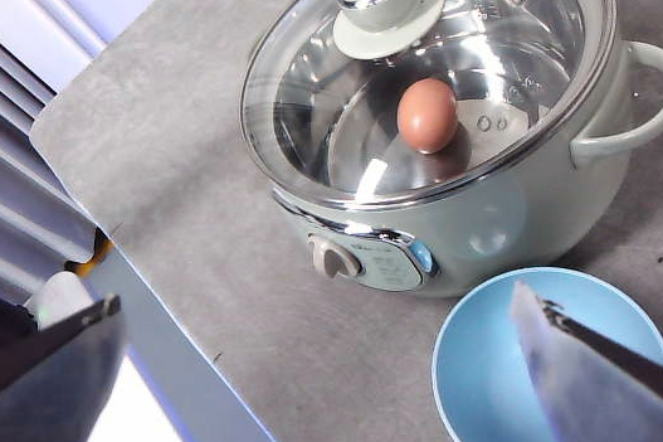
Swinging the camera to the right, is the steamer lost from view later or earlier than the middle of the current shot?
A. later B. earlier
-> A
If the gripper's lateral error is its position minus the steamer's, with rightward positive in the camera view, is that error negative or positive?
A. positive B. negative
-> B
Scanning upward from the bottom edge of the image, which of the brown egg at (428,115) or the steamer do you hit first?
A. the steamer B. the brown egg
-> A
